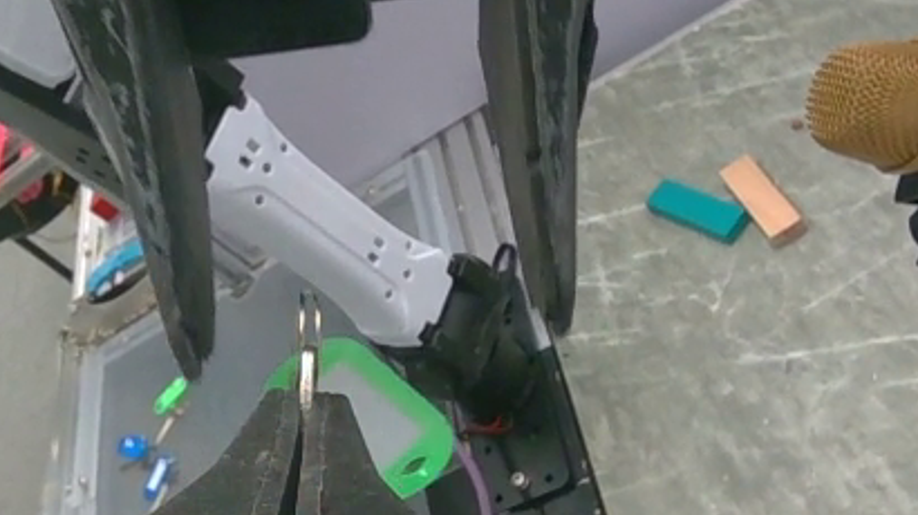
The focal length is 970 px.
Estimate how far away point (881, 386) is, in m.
0.587
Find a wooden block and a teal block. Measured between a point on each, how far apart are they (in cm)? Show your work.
Wooden block: pixel (771, 211), depth ~ 67.5 cm
Teal block: pixel (699, 211), depth ~ 71.3 cm
Difference across the image ~ 3.6 cm
Depth difference = 71.3 - 67.5 = 3.8 cm
Distance = sqrt(difference across the image**2 + depth difference**2) = sqrt(3.6**2 + 3.8**2) = 5.2 cm
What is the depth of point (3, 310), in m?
3.015
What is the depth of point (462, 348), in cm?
63.4
